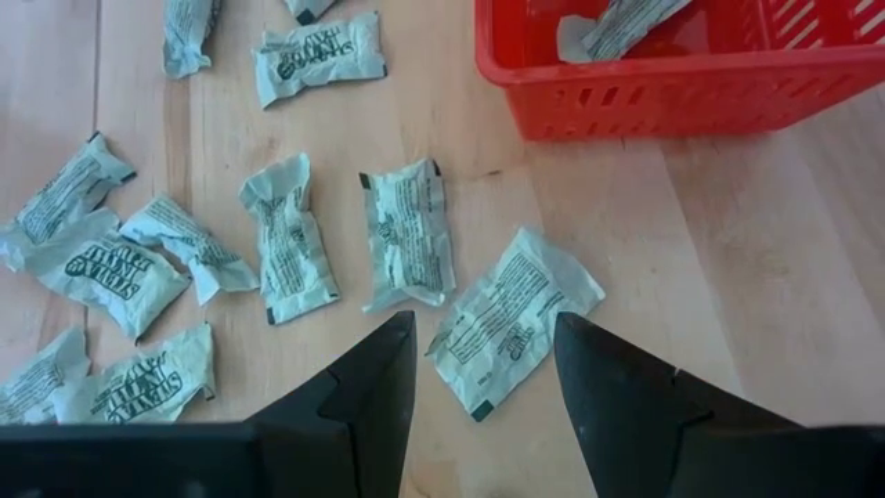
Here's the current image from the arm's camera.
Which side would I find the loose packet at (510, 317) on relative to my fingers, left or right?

right

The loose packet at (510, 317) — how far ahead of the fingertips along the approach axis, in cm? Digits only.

3.5

